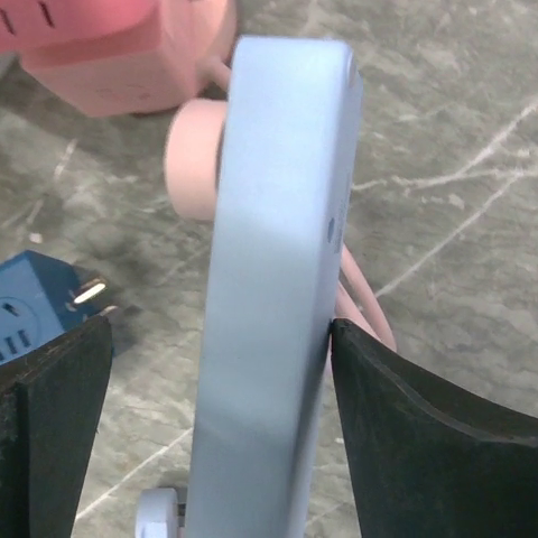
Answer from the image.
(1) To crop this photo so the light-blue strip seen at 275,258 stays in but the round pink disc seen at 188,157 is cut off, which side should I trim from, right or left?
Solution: left
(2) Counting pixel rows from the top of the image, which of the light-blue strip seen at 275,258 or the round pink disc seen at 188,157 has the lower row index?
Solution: the round pink disc
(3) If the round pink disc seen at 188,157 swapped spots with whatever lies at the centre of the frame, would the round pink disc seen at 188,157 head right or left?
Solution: right
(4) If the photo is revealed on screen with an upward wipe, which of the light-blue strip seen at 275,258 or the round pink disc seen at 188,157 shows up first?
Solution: the light-blue strip
